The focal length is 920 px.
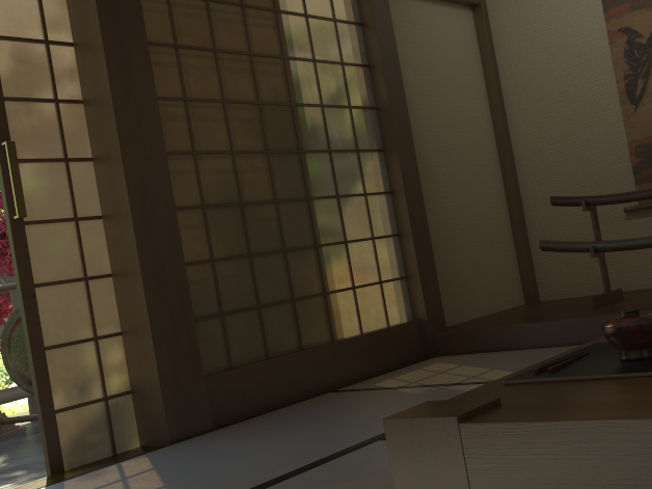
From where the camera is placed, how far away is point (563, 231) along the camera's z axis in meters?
6.30

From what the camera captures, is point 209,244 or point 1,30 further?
point 209,244

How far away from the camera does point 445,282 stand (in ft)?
18.6

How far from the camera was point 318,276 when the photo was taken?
4.75 meters

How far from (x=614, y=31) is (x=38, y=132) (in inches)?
152

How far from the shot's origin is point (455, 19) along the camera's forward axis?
6.28m

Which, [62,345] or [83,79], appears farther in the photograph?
[83,79]

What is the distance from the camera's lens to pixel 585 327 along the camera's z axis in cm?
477

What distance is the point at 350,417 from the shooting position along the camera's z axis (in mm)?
3623

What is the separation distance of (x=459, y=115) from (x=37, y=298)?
3.42m

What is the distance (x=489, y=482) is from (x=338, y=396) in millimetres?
3035

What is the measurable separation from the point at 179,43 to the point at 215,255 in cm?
100

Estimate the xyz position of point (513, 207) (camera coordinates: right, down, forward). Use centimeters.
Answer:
(128, -26, 642)

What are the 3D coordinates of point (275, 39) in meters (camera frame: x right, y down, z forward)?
(-0.26, -1.06, 4.78)

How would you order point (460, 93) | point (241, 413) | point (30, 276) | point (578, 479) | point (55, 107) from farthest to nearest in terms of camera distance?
point (460, 93)
point (241, 413)
point (55, 107)
point (30, 276)
point (578, 479)

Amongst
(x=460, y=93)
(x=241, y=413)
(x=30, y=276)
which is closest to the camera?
(x=30, y=276)

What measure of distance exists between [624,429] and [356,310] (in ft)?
12.5

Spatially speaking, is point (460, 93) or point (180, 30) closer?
point (180, 30)

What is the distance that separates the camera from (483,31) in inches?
254

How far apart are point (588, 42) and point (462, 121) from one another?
0.94 m

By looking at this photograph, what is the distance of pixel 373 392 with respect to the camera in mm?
4218

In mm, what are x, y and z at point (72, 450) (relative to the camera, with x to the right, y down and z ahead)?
(-1001, 812, 3572)

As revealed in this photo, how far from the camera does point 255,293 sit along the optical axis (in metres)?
4.37
